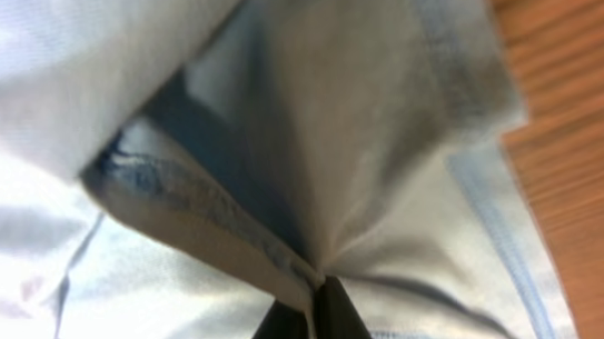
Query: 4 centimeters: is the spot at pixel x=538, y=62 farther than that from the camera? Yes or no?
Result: Yes
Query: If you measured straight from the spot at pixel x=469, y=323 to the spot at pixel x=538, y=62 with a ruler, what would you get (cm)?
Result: 10.1
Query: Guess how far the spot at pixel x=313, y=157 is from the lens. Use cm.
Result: 10.6
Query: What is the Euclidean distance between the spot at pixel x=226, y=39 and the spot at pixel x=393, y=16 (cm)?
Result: 4.2
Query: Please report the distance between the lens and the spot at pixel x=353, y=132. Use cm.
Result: 10.3
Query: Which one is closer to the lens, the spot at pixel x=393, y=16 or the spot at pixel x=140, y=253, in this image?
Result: spot at pixel x=393, y=16
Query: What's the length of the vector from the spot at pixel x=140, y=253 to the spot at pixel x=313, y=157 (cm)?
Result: 7.1
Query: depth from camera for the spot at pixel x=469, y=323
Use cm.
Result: 14.0
